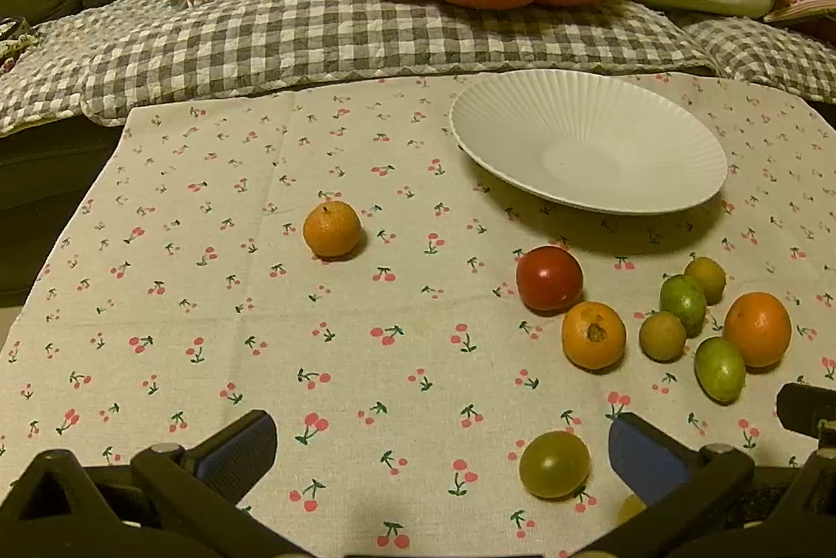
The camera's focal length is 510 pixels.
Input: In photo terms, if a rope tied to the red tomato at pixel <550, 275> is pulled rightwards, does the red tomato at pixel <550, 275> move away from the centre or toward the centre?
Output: Away from the centre.
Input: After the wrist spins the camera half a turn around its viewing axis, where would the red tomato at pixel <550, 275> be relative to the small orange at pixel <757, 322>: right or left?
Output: Right.
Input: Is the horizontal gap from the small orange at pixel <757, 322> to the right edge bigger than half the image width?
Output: No.
